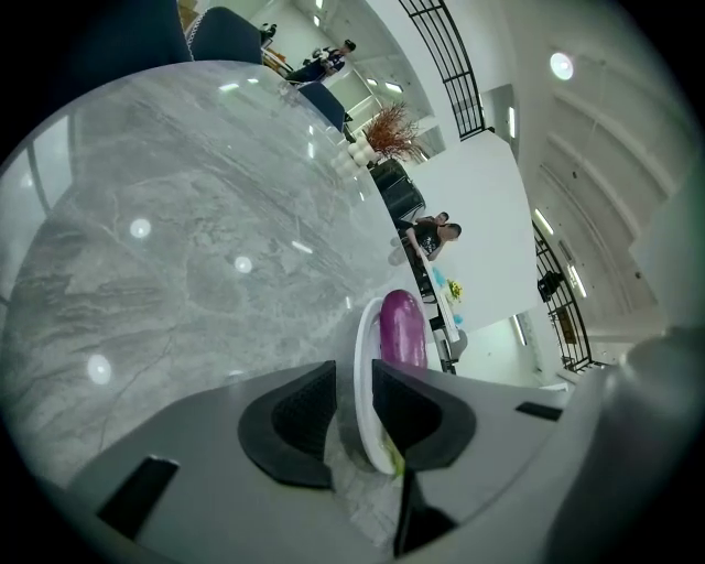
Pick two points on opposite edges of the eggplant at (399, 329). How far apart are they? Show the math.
Real size ≈ 4.6 cm
Endpoints: (380, 330), (424, 328)
Apparent size = √((424 - 380)² + (330 - 328)²) = 44 px
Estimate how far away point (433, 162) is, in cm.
337.8
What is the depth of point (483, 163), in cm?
268.9
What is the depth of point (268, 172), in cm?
14.2
